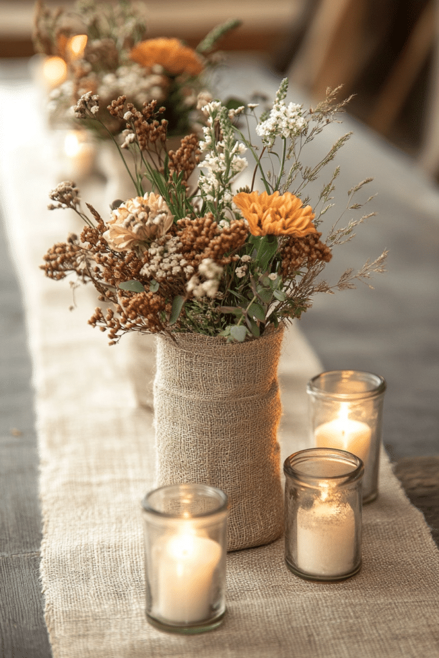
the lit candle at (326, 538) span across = 4.2 centimetres
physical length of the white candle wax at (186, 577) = 6.0 centimetres
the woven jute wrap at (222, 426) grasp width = 9.5 centimetres
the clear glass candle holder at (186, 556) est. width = 5.4 centimetres
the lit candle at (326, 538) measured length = 5.9 centimetres
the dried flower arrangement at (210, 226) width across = 23.9 centimetres
